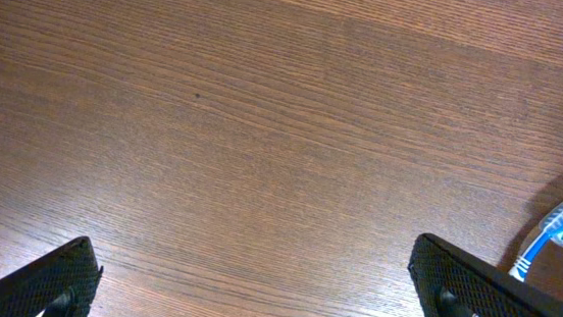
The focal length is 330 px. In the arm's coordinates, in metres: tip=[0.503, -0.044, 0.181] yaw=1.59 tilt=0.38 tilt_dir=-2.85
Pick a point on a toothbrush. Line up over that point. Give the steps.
Toothbrush: at (561, 223)
Where the gripper would land: (280, 156)
Error right in the image ≈ 0.214 m
Error up in the image ≈ -0.044 m
Image right, in the arm's axes = (cos(yaw), sin(yaw)) = (cos(1.59), sin(1.59)) = (-0.019, 1.000)
Image up, in the arm's axes = (-sin(yaw), cos(yaw)) = (-1.000, -0.019)
Move = error right × image right + error up × image up = 0.214 × (-0.019, 1.000) + (-0.044) × (-1.000, -0.019) = (0.040, 0.215) m
Target = tip + move = (0.503, -0.044) + (0.040, 0.215) = (0.543, 0.171) m
Distance to move = √(0.040² + 0.215²) = 0.219 m
Lined up before the move (within 0.02 m)? 0.219 ≥ 0.02, so no
